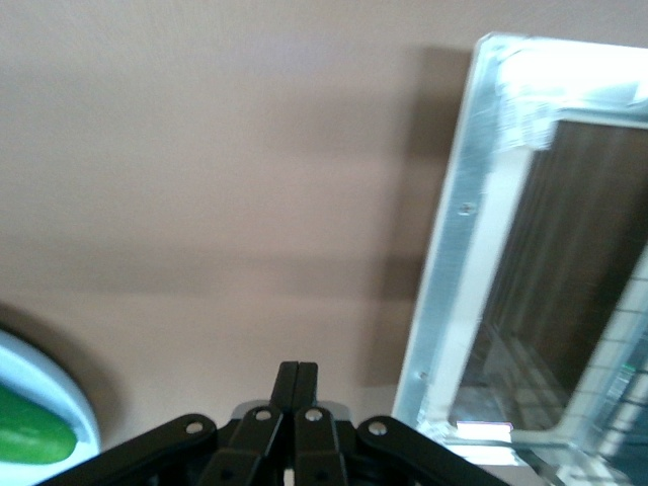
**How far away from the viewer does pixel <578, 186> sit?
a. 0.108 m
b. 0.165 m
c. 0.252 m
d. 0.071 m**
c. 0.252 m

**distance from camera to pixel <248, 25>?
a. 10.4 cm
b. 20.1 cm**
b. 20.1 cm

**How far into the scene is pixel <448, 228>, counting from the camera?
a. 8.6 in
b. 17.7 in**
a. 8.6 in

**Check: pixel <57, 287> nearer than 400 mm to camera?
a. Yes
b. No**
a. Yes

